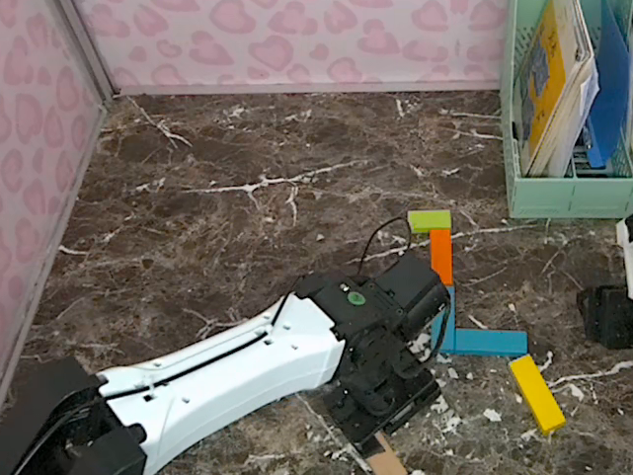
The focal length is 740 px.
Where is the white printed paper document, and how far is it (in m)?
(556, 109), 0.978 m
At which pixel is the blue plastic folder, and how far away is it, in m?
(605, 144), 1.144 m
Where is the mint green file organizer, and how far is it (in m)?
(630, 85), 0.958 m
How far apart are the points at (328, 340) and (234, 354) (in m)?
0.075
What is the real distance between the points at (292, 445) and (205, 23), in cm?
65.6
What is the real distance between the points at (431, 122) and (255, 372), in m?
0.717
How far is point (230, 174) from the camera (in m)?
1.130
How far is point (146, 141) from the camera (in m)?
1.174
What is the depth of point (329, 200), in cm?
109.6
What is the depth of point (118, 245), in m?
1.051
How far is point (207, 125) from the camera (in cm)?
119.2
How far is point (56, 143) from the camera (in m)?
1.143
